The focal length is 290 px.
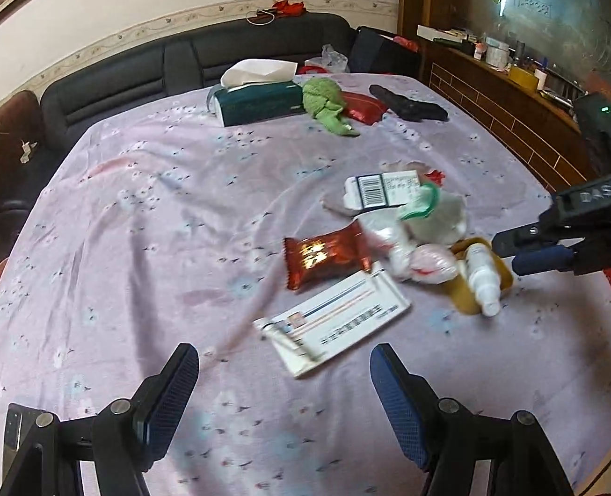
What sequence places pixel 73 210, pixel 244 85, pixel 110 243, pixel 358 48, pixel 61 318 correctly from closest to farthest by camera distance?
pixel 61 318
pixel 110 243
pixel 73 210
pixel 244 85
pixel 358 48

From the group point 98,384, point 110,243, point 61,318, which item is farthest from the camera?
point 110,243

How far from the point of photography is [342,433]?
0.168 meters

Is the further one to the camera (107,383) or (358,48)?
(358,48)

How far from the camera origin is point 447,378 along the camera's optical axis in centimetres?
19.2

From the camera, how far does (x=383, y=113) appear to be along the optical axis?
47.0cm

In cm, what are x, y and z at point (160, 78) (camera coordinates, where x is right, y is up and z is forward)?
(-70.1, 87.4, 113.1)

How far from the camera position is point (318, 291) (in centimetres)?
24.6

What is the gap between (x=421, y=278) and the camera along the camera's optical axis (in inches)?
8.72

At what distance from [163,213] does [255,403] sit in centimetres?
23.9

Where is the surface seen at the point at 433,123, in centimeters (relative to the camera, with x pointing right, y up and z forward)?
(25.0, 24.5, 48.3)

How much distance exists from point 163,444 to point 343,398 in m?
0.152

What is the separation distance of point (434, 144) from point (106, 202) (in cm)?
51.0

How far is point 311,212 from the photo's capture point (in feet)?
1.004

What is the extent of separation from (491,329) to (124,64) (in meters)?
1.707

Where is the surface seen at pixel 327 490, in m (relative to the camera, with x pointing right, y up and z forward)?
(0.018, -0.160, 0.141)

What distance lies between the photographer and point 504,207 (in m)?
0.329

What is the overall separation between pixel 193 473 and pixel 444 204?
10.87 inches

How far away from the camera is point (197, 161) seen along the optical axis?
376mm

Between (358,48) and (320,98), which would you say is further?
(358,48)

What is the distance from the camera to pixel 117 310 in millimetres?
223

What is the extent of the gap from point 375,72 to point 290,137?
1101 millimetres

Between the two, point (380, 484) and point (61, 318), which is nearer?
point (380, 484)
